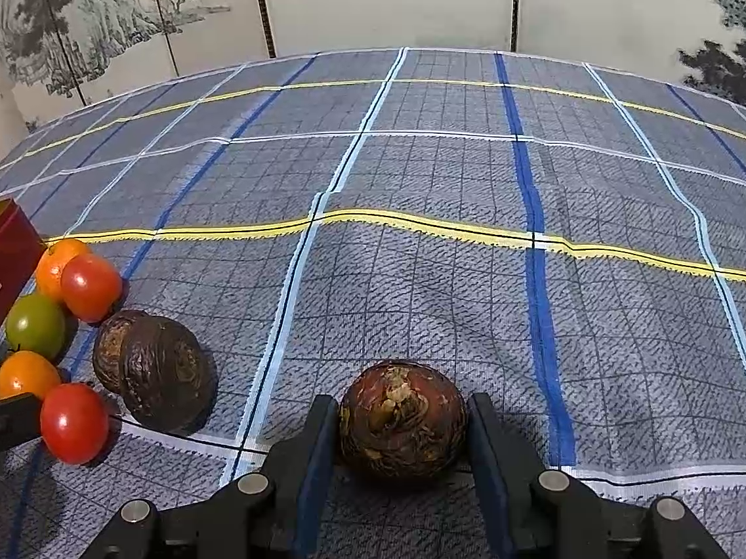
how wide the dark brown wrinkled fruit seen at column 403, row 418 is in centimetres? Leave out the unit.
3.5
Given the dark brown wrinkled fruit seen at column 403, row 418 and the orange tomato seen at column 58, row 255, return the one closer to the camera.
dark brown wrinkled fruit
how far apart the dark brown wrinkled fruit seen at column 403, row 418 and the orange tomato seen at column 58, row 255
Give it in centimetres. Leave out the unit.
19.8
